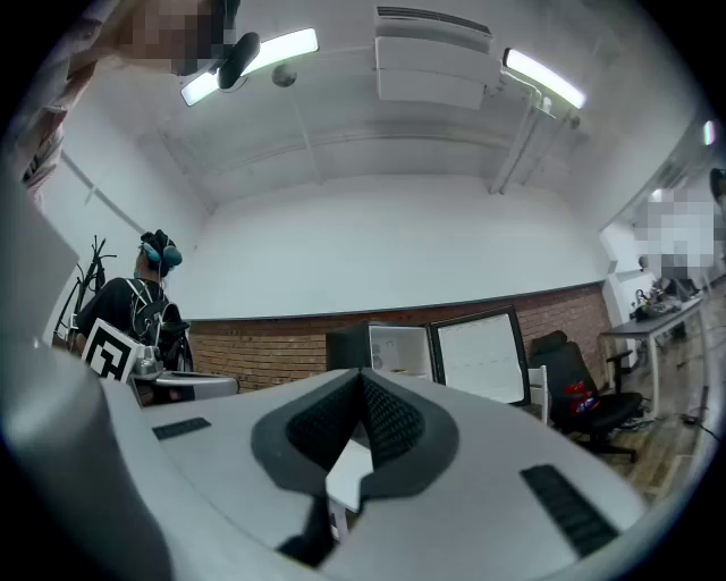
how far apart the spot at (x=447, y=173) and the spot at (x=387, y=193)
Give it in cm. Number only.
91.8
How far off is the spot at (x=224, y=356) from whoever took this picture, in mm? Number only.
1313
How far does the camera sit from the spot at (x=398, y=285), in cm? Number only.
136.2
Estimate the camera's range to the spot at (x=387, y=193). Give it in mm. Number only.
1734
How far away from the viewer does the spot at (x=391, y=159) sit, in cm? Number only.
169.7
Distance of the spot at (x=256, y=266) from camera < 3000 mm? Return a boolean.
True
